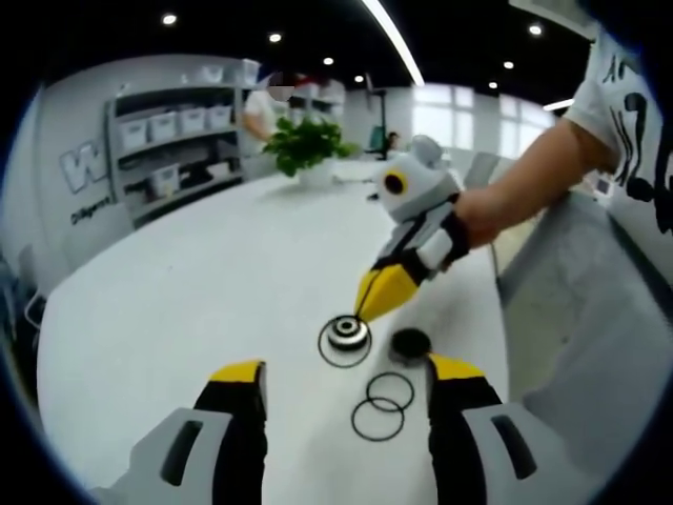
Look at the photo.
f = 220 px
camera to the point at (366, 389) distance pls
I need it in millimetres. 177 mm
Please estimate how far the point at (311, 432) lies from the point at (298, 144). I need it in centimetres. 82 cm
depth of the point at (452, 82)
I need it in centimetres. 318 cm
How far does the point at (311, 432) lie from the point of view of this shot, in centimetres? 14 cm
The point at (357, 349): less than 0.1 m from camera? No
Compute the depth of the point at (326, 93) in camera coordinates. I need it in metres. 3.36 m
